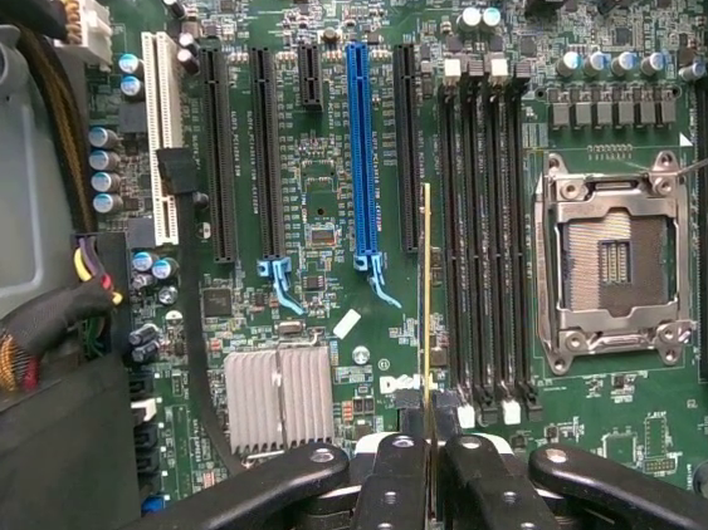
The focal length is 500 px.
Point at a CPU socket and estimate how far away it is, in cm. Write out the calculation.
Pixel: (610, 231)
Edge pixels: (611, 174), (616, 351)
Size in pixels = √((616 − 611)² + (351 − 174)²) = 177 px
Actual size ≈ 8.3 cm
Depth = focal length × actual size / size in pixels = 500 × 8.3 / 177 = 23.4 cm
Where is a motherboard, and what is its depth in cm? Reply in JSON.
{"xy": [518, 83], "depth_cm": 21.0}
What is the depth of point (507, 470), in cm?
9.6
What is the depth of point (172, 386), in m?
0.22
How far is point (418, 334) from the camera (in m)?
0.23
